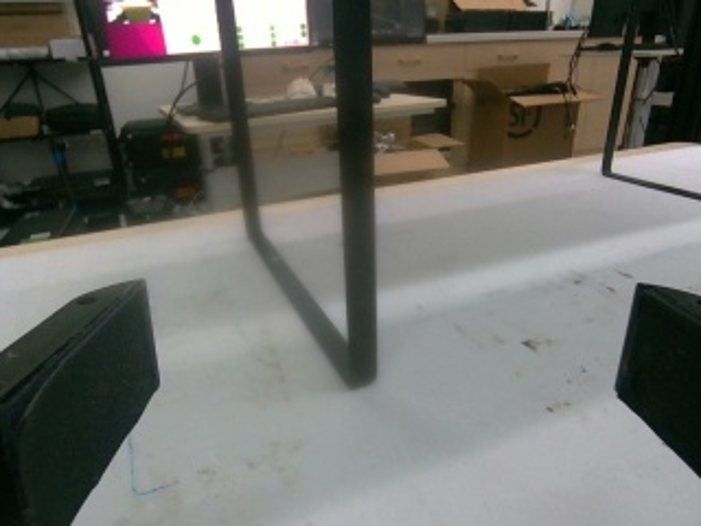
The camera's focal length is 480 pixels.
The depth at the point at column 581, row 296 is 260 mm.
In terms of distance to the camera, between the point at column 419, row 364 and the point at column 426, row 79 the larger belongs to the point at column 426, row 79.
The range from the camera to the point at column 509, row 88 is 2489 mm.
The image puts the point at column 71, row 95 at a depth of 2559 mm.
